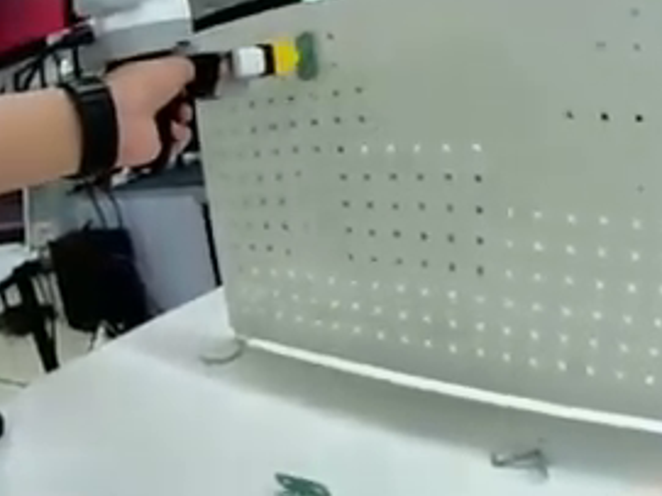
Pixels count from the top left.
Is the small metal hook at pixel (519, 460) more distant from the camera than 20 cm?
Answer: yes
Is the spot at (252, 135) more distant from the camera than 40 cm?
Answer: yes
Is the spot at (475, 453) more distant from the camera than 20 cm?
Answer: yes
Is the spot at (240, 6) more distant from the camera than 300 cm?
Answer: yes
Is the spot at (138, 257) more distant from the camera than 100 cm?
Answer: yes
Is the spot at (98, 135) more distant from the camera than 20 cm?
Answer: yes
